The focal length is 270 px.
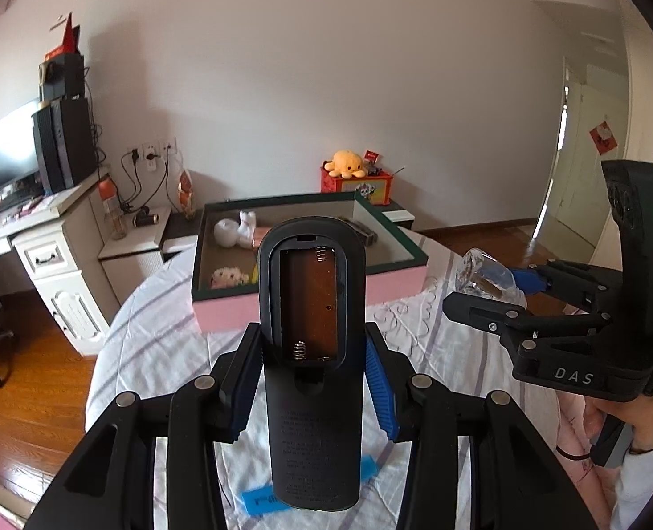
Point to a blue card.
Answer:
(267, 500)

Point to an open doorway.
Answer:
(584, 162)

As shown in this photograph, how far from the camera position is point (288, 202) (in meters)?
0.469

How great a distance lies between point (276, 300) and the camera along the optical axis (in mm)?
105

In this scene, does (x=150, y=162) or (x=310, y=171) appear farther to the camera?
(x=310, y=171)

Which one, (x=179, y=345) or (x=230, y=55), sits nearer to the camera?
(x=179, y=345)

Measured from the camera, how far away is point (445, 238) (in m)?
2.031

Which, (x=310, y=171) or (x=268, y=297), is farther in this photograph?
(x=310, y=171)

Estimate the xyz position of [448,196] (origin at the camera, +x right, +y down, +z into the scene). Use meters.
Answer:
(0.898, -0.495, 1.831)

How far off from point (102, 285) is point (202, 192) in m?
0.667

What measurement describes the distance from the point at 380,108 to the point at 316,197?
3.804 ft

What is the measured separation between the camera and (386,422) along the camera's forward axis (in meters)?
0.069

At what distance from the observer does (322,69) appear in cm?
110.4

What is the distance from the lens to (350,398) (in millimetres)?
100

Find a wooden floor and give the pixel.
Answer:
(35,380)

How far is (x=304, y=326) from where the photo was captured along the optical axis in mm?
105

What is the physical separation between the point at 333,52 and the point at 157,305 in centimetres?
137.2

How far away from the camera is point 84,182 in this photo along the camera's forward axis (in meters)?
0.738

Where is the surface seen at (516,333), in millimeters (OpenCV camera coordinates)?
(98, 35, 113)

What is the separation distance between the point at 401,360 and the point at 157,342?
27.2 cm
